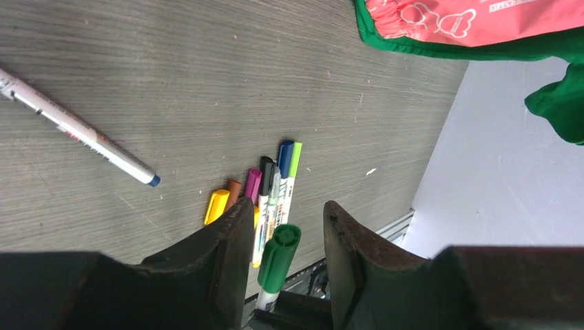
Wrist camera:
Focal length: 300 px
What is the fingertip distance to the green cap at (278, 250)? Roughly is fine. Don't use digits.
Thirty-three millimetres
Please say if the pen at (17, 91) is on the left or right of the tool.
Left
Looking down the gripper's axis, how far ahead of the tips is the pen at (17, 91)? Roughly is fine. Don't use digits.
Thirty-nine millimetres
